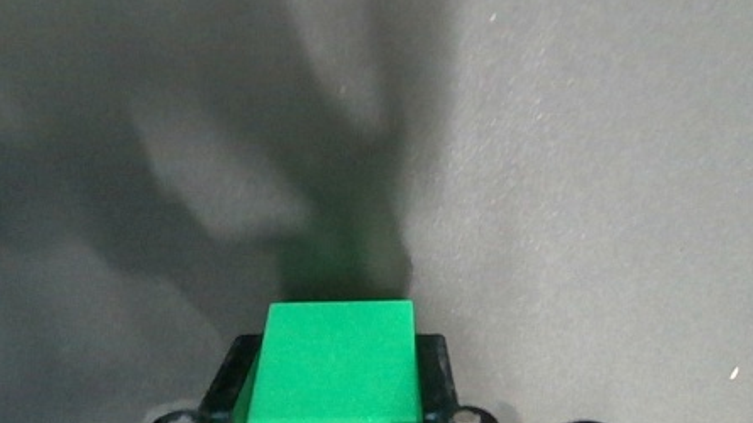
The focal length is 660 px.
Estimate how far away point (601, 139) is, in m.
0.150
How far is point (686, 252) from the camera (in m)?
0.170
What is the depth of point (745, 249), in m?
0.172
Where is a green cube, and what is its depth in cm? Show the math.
Location: (334, 408)
Endpoints: (249, 414), (420, 410)
Size in pixels = √((420 - 249)² + (414 - 410)²) = 171 px
Actual size ≈ 3.4 cm
Distance = focal length · actual size / size in pixels = 660 · 3.4 / 171 = 13.1 cm
